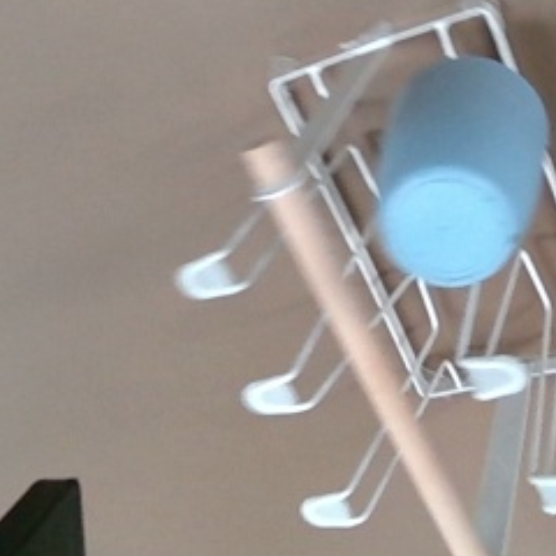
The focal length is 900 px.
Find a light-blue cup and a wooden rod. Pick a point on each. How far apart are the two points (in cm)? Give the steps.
Light-blue cup: at (459, 177), depth ≈ 33.5 cm
Wooden rod: at (362, 327), depth ≈ 36.0 cm
Gap in the image plane ≈ 7.0 cm
Depth gap = 36.0 - 33.5 = 2.5 cm
Total distance = √(gap in the image plane² + depth gap²) = √(7.0² + 2.5²) = 7.4 cm
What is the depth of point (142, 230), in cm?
58.5
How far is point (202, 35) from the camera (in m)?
0.511
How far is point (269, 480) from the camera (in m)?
0.668
